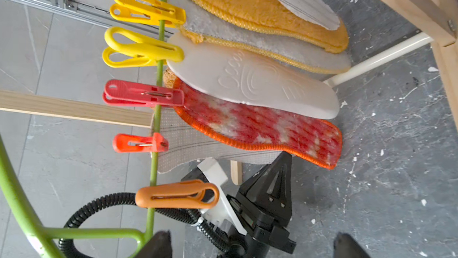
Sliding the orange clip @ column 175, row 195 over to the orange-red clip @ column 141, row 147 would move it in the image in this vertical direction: up.
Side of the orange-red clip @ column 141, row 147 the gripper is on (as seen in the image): right
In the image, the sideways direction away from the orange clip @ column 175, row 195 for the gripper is right.
